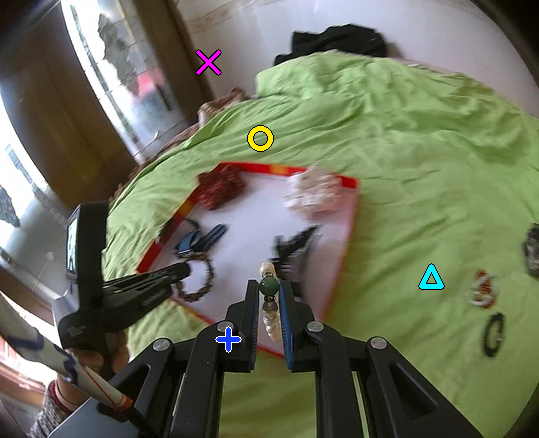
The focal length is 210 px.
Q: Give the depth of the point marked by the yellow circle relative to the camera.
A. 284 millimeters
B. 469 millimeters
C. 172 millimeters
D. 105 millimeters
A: B
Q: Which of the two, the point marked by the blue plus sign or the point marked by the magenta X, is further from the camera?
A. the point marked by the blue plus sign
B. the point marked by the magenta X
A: B
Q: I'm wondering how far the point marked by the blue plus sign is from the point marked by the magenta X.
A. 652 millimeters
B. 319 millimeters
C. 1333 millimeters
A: C
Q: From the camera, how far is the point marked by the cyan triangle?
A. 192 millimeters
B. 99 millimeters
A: A
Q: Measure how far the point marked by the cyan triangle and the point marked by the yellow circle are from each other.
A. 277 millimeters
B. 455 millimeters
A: B
